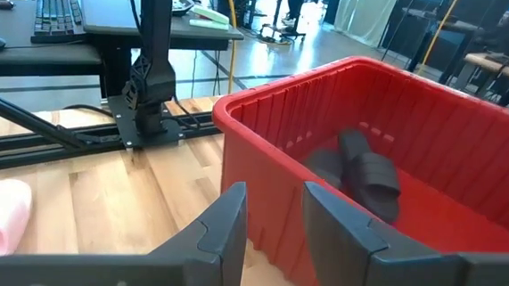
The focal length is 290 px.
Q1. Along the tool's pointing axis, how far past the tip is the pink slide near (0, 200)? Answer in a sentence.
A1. Measured along the approach axis, the fingertips are short of the pink slide near (0, 200) by 23.2 centimeters.

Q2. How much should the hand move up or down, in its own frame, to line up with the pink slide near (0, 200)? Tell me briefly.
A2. Go 15.3 centimeters down.

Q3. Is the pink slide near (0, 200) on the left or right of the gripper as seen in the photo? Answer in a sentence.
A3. To center on the pink slide near (0, 200), the arm must translate left.

